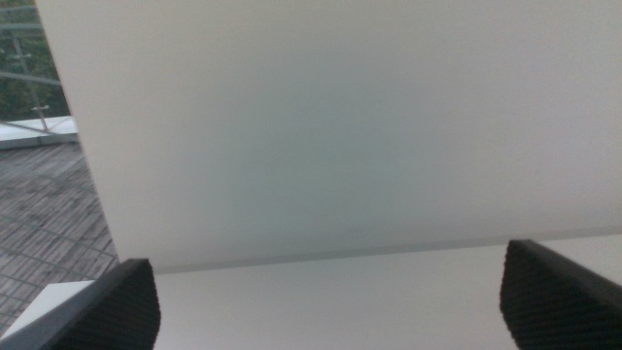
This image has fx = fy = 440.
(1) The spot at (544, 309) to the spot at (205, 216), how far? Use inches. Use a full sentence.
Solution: The distance of the spot at (544, 309) from the spot at (205, 216) is about 22.3 in.
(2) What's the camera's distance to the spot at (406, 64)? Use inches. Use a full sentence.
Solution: Looking through the camera, the spot at (406, 64) is about 21.7 in away.
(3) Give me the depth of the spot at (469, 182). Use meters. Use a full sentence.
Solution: From where the picture was taken, the spot at (469, 182) is about 0.630 m away.
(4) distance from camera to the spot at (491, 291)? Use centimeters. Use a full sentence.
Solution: The spot at (491, 291) is at a depth of 52.0 cm.
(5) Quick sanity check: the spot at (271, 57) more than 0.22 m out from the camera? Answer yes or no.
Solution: yes
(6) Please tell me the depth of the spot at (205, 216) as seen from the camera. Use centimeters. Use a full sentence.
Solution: The spot at (205, 216) has a depth from the camera of 62.6 cm.
